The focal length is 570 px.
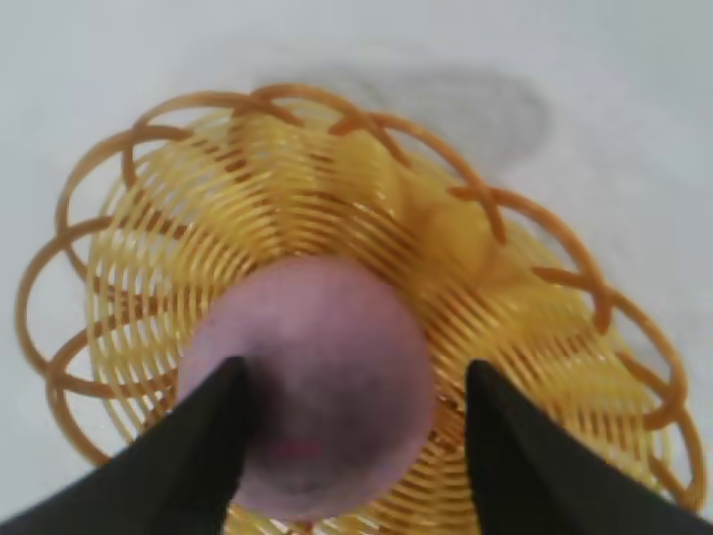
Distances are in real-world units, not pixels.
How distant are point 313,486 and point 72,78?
0.505 ft

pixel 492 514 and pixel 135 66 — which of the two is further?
pixel 135 66

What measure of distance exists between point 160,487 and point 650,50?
0.151 metres

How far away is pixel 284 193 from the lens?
0.167 metres

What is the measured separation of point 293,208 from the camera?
16.7cm

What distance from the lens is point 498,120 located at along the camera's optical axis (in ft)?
0.524

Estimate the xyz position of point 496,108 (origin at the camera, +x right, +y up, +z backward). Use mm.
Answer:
(38, 41, -159)

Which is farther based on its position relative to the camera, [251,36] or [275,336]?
[251,36]

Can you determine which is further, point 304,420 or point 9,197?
point 9,197

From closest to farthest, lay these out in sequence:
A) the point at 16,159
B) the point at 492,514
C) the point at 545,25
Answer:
1. the point at 492,514
2. the point at 545,25
3. the point at 16,159

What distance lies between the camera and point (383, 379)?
0.408 feet

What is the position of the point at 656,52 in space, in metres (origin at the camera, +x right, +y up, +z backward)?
(0.077, 0.053, -0.150)

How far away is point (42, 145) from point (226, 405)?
140 millimetres

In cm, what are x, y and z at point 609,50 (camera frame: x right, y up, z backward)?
(6.6, 5.4, -15.2)

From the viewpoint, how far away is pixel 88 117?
0.191 metres

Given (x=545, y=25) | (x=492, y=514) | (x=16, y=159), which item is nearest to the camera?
(x=492, y=514)

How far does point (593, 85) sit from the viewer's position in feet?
0.505

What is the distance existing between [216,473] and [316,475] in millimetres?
27

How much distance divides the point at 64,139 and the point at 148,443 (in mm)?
143

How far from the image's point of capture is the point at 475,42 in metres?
0.157

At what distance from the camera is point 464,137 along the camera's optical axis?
0.533ft

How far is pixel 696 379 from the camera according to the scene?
6.44 inches

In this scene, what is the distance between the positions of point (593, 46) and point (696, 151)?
3.9 centimetres
